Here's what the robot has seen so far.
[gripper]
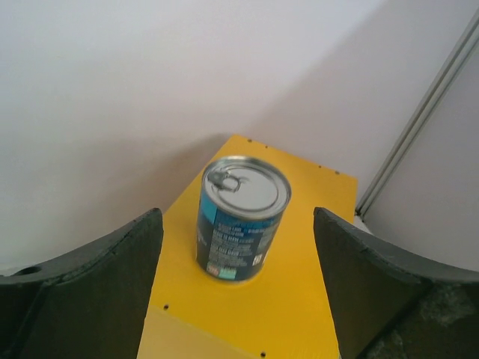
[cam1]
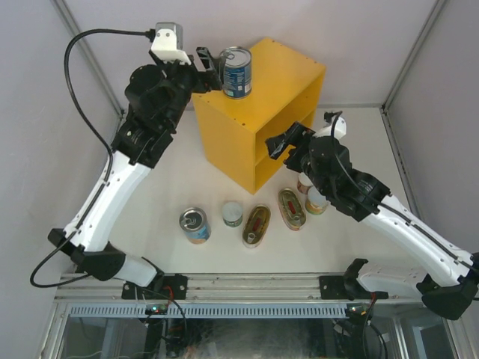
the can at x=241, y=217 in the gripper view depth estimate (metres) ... 0.25
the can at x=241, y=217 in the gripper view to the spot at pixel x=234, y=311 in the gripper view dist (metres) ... 0.11
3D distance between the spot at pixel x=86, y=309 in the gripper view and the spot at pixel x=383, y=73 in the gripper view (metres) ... 0.72
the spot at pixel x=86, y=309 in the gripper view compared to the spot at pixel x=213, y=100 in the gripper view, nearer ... spot at pixel x=86, y=309 in the gripper view
